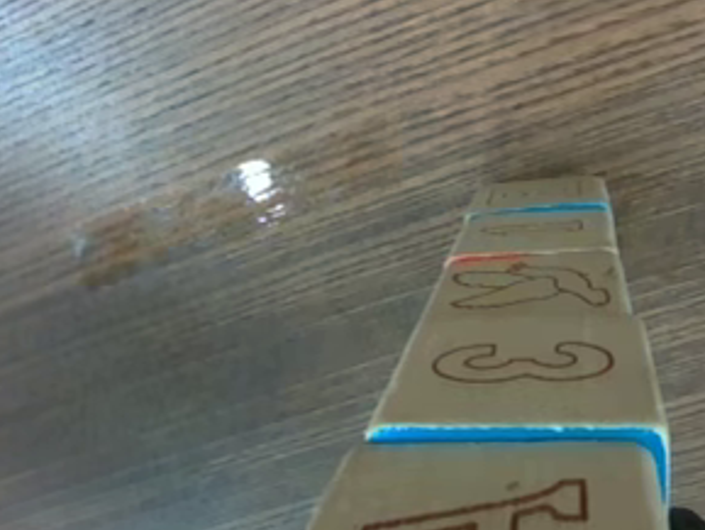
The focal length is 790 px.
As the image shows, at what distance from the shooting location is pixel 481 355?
0.090 meters

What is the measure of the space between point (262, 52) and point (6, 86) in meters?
0.067

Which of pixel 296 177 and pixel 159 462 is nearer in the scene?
pixel 296 177

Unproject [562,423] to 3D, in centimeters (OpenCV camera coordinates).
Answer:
(2.0, 1.5, 7.2)

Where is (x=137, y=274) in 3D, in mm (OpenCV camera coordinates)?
(-54, 2, 222)

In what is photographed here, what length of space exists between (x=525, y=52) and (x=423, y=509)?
137 mm

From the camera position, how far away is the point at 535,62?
17.8cm

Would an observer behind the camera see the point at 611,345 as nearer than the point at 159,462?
Yes

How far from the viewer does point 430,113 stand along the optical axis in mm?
188

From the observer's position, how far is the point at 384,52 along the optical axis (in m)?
0.187

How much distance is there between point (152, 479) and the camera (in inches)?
9.46

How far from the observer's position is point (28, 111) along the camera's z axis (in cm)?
21.5

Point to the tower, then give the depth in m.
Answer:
(520, 367), 0.086 m

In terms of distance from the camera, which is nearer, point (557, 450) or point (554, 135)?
point (557, 450)

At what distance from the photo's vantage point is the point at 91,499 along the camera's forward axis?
0.812 feet

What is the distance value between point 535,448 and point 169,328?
0.544ft

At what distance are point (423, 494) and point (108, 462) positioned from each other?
19.3 cm

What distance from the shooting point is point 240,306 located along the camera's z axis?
0.217 meters
